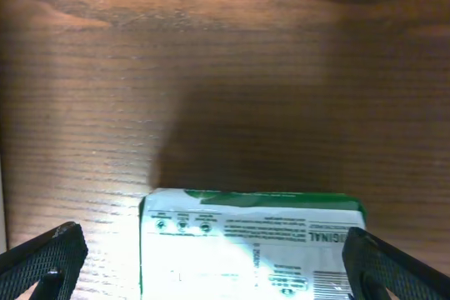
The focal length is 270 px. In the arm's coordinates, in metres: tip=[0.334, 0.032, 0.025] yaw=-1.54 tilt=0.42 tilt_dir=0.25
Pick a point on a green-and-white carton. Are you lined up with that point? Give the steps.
Green-and-white carton: pixel (250, 242)
Spot straight below the gripper: (212, 238)
Error right in the picture ≈ 0.014 m
Error up in the picture ≈ -0.001 m
Picture right, in the arm's axes = (cos(yaw), sin(yaw)) = (cos(-1.54), sin(-1.54)) = (0.031, -1.000)
Picture up, in the arm's axes = (-sin(yaw), cos(yaw)) = (1.000, 0.031)
Move = error right * picture right + error up * picture up = 0.014 * (0.031, -1.000) + (-0.001) * (1.000, 0.031) = (-0.001, -0.014) m
Goal = tip + move = (0.334, 0.032) + (-0.001, -0.014) = (0.333, 0.018) m
Distance to move = sqrt((-0.001)^2 + (-0.014)^2) = 0.014 m
Lined up (within 0.02 m)? 0.014 < 0.02, so yes
